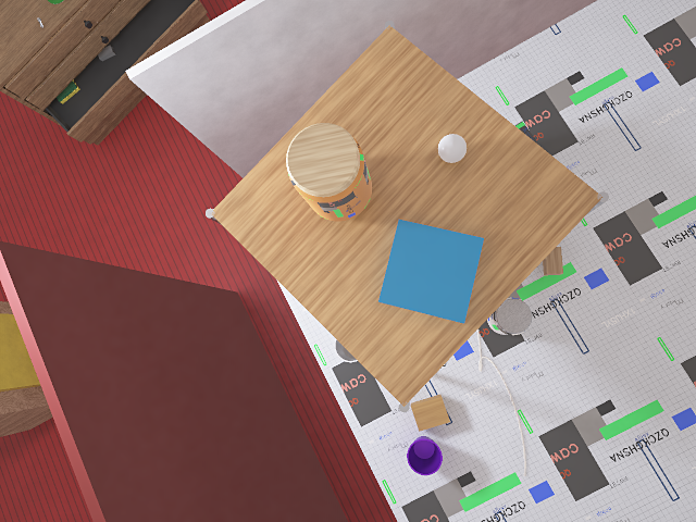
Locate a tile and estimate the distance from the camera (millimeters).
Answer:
[431, 271], 554 millimeters

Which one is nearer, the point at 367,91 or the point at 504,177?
the point at 504,177

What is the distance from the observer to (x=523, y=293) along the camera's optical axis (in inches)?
44.92

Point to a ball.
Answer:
(451, 148)

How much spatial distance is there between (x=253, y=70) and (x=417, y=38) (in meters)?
0.47

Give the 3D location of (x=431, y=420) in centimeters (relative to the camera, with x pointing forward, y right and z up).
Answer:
(108.9, 18.0, -34.4)

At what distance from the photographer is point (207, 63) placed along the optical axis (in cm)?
102.8

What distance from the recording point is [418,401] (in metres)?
1.13

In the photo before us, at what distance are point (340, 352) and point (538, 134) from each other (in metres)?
0.69

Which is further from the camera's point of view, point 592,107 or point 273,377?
point 273,377

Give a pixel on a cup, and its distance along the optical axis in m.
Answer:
(424, 456), 1.118 m

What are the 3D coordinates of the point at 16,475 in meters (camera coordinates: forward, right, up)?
(2.168, -1.424, -0.924)

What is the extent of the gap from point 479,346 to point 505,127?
0.67 meters

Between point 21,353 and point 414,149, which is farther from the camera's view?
point 21,353

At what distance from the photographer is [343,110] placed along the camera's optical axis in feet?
1.98

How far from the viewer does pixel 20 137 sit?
7.863ft

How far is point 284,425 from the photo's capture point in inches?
72.50

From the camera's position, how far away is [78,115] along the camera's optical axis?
2.12m

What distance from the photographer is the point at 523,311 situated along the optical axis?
3.332 feet

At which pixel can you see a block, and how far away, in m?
(554,262), 1.112 m

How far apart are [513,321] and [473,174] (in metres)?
0.53
